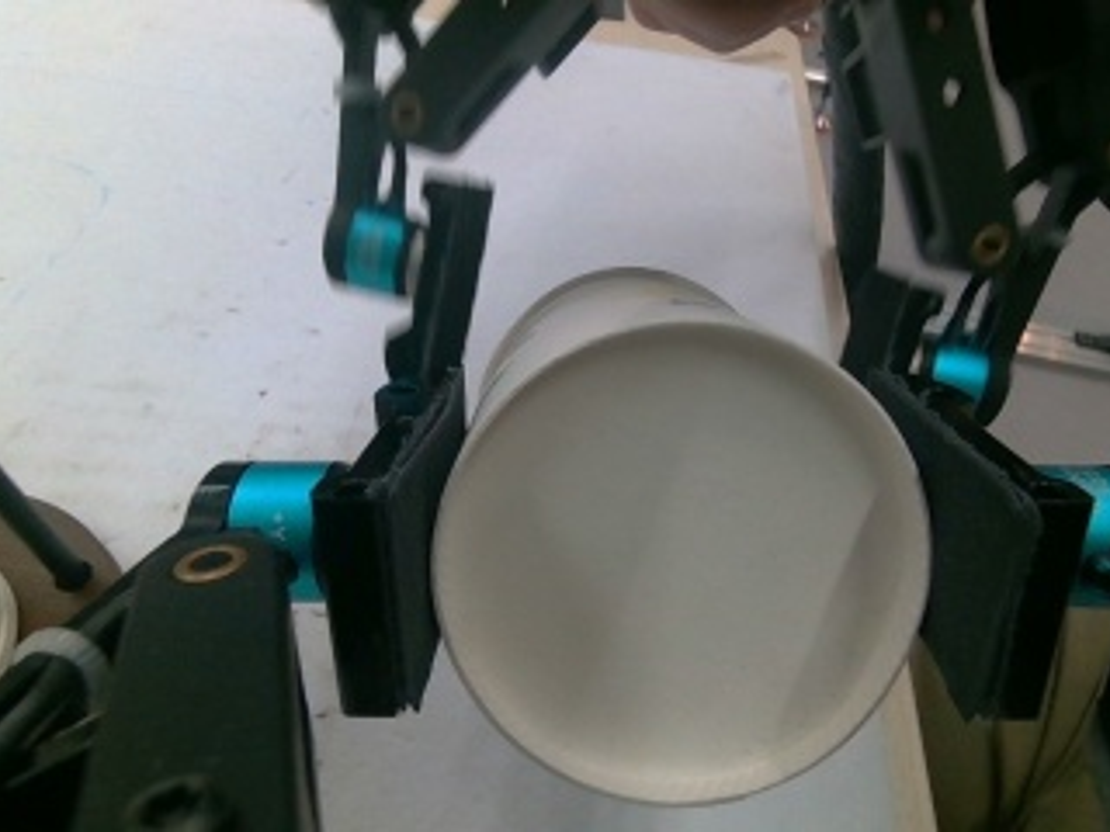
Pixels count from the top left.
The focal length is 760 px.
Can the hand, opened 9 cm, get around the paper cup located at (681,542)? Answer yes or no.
yes
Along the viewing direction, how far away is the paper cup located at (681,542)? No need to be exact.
about 8 cm
